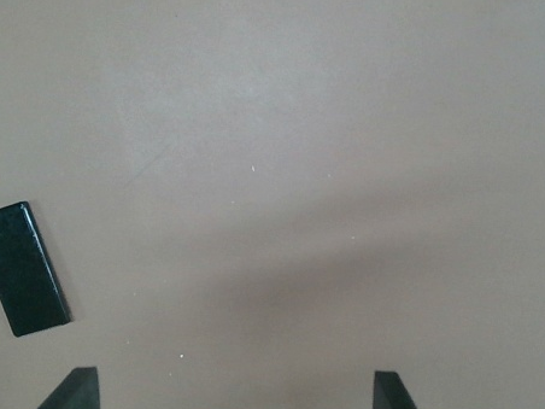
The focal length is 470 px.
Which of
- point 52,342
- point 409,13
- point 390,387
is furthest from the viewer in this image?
point 52,342

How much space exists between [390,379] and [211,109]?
459 millimetres

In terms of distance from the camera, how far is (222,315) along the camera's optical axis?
0.58 metres

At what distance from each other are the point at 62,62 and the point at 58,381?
0.39 m

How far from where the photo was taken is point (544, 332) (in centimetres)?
57.7

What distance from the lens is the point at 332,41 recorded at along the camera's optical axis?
53.7cm

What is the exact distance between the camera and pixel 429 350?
581 millimetres

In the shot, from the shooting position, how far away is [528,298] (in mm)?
574

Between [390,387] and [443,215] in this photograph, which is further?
[443,215]

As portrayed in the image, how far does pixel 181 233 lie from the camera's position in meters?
0.57

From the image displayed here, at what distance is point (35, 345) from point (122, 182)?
0.777ft

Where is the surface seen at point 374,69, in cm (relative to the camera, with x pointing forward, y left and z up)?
(54.1, -11.7, 15.6)

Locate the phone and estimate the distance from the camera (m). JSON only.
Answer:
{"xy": [21, 268], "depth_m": 0.565}

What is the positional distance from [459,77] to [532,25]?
3.90 inches

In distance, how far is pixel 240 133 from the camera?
21.90 inches

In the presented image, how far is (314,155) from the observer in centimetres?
55.8

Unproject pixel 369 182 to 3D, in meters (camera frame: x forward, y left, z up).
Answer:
(0.560, -0.116, 0.026)
